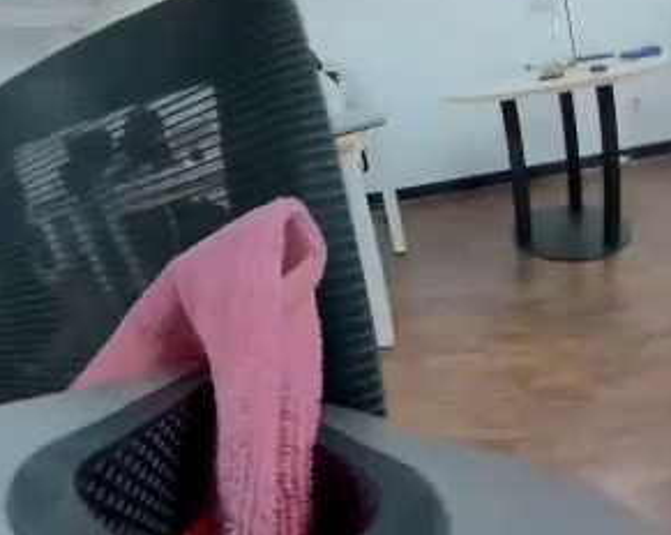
Q: What's the range from the camera to the spot at pixel [448, 12] in feet?
A: 6
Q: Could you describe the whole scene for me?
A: In the foreground, a pink textured cloth is draped over a grey piece with dark openings, next to the dark mesh back of a chair. Behind it are a white-legged table or desk and a light-topped table on three black legs with a round black base. The room has pale walls with a dark baseboard and a brown wood-look floor.
Q: Checking: how far is the spot at pixel [370, 61] from my camera right now in feet?
A: 7
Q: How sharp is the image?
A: Rather soft and blurry
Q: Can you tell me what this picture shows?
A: A pink cloth hangs in front of a dark mesh chair back in a room with a wooden-looking floor and a round-based table in the background.
